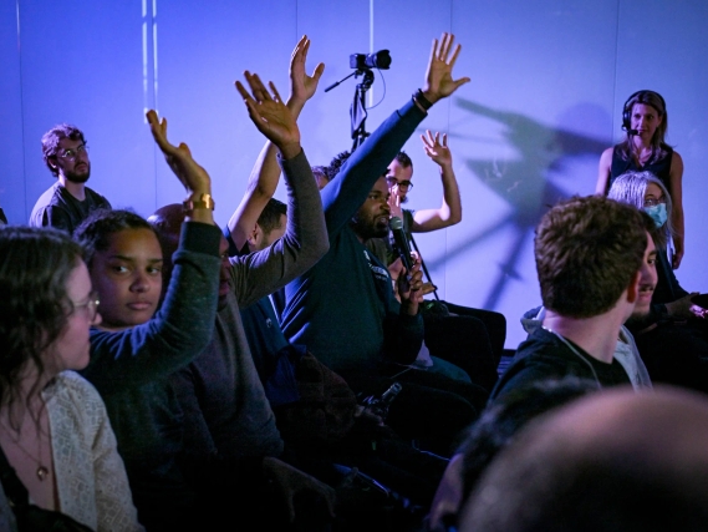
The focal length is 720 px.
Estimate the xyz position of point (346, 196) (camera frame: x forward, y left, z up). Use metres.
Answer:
(2.15, 0.02, 0.21)

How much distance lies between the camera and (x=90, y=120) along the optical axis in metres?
4.95

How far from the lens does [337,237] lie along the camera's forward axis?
7.82 feet

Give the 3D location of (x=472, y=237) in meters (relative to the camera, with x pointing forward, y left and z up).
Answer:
(4.76, -0.78, 0.19)

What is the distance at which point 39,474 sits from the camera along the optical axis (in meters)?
1.09

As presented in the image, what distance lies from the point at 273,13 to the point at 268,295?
3302 millimetres

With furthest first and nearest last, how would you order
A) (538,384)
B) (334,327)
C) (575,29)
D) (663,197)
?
(575,29) → (663,197) → (334,327) → (538,384)

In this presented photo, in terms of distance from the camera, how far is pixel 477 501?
51cm

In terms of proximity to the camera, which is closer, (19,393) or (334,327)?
(19,393)

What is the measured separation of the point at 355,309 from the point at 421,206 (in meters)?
2.51

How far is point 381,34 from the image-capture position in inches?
187

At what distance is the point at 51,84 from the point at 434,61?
3.56m

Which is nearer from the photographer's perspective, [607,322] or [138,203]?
[607,322]

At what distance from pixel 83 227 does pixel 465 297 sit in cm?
358

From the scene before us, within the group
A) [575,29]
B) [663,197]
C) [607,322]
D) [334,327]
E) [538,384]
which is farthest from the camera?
[575,29]

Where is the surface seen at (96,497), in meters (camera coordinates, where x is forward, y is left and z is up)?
(1.19, 0.42, -0.38)

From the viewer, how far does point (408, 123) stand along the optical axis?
214 cm

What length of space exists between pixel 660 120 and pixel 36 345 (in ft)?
11.9

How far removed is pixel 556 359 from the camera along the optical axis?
1.26 meters

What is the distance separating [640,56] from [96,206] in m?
3.36

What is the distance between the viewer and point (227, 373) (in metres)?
1.63

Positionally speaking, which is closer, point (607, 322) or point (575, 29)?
point (607, 322)

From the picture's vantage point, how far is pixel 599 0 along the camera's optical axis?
446cm
